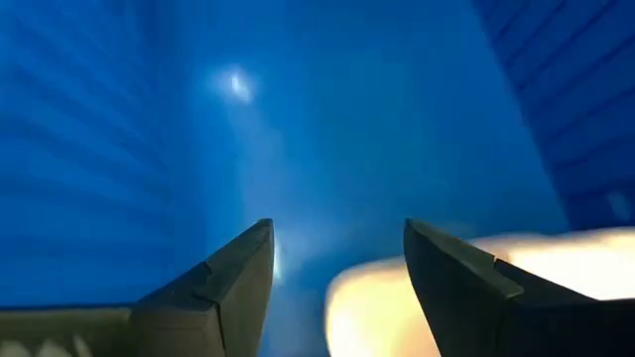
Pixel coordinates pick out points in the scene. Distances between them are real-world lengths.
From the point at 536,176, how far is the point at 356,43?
9.62 inches

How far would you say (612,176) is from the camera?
0.889 feet

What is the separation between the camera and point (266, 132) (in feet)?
1.160

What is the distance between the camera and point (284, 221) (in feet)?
1.064

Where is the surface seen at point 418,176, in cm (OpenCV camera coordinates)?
(10.6, -0.1, 33.4)

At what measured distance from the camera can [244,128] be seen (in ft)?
1.167

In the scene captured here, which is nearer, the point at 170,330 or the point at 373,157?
the point at 170,330

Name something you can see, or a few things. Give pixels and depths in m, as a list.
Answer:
- pink slide [372, 297]: 0.240 m

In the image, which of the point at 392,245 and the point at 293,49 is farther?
the point at 293,49

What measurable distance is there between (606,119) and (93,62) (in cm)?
41.5

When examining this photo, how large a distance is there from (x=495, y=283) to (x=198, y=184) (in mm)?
316

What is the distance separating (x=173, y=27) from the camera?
39.2 cm

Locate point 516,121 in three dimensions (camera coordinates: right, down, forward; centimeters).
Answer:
(21.8, -6.1, 34.9)

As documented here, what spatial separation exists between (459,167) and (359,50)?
0.177m

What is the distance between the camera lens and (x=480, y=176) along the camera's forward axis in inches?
13.05

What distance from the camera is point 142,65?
0.325 metres

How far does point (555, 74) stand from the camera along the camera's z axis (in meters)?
0.301

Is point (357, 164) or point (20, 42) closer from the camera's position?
point (20, 42)
